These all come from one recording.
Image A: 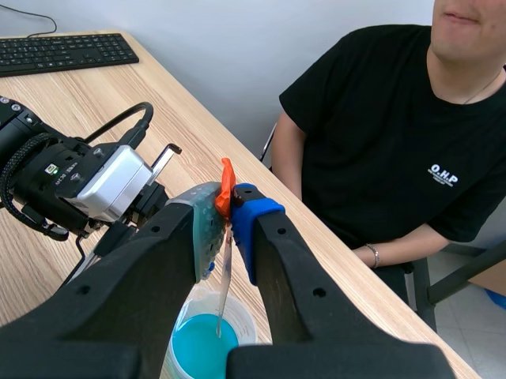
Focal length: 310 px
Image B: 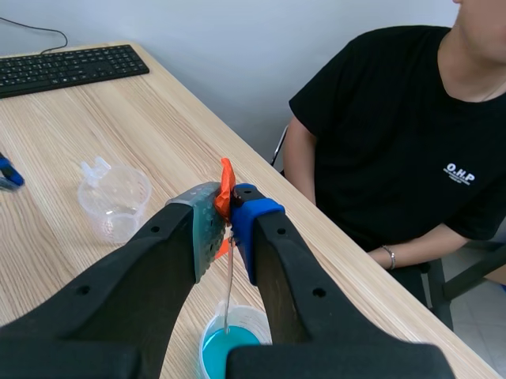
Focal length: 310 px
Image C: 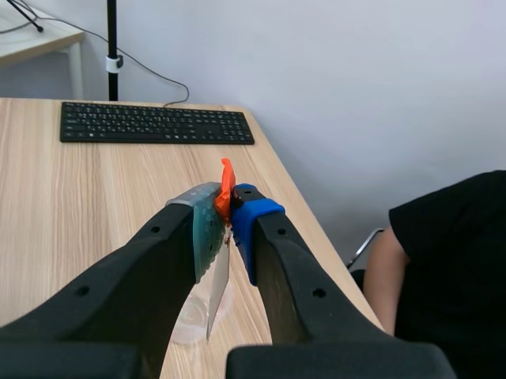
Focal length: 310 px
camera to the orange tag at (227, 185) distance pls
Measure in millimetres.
128 mm
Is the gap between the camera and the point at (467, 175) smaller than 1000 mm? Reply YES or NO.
YES
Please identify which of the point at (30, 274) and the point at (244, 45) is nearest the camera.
the point at (30, 274)
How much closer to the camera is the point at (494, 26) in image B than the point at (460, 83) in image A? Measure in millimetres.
114 mm
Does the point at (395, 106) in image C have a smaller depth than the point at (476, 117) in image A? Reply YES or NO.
NO
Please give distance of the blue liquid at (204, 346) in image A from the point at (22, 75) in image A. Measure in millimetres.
640 mm
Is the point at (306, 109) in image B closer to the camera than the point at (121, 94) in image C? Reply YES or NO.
YES
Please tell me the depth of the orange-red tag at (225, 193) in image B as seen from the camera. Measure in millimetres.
125 mm
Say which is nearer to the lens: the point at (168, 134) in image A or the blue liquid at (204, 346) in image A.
the blue liquid at (204, 346) in image A
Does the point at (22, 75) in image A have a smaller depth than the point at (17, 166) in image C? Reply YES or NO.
NO
